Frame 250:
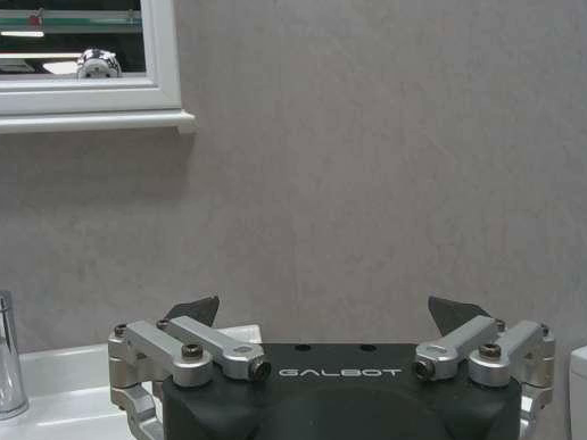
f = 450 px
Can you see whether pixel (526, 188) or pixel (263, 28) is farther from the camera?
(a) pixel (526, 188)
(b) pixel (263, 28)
a
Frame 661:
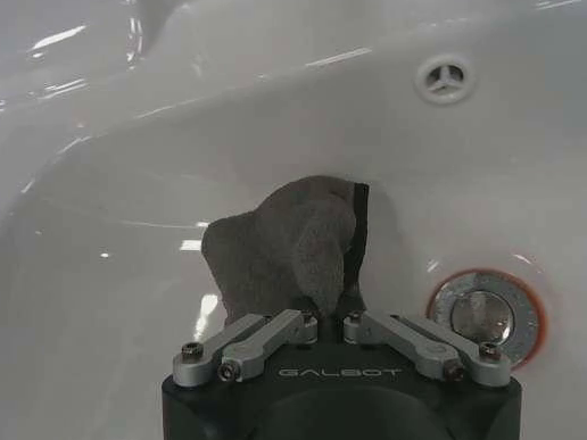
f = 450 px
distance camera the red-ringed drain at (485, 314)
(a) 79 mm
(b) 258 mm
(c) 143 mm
b
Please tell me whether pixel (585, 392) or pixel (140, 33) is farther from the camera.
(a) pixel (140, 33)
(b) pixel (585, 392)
a
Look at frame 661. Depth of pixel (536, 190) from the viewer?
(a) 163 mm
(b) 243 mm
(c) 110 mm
b
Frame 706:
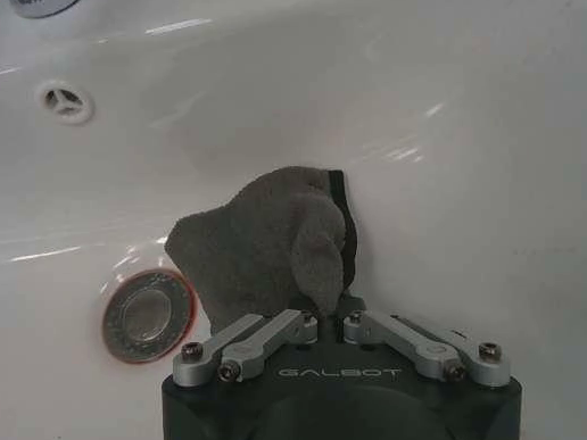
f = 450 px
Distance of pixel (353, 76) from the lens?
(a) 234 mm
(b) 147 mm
a
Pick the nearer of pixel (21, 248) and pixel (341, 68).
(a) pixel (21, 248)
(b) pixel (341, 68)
b
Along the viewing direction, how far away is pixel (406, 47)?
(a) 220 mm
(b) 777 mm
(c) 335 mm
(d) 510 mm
a
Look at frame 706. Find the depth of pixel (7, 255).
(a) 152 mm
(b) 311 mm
b
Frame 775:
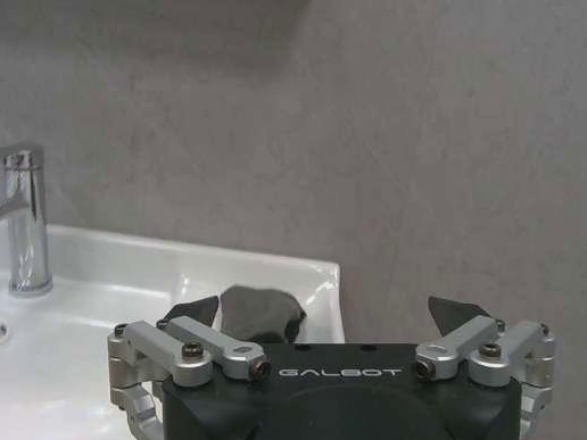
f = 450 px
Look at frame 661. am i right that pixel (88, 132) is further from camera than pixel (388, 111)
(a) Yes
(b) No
a
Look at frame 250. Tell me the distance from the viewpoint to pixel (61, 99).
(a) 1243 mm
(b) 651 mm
b
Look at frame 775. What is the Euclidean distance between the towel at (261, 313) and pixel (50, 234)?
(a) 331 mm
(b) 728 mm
a
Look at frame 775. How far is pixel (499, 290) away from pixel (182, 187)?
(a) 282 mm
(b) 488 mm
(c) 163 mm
b
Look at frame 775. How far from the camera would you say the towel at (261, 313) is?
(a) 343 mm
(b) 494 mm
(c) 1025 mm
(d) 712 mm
b
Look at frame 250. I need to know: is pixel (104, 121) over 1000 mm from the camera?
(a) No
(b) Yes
a
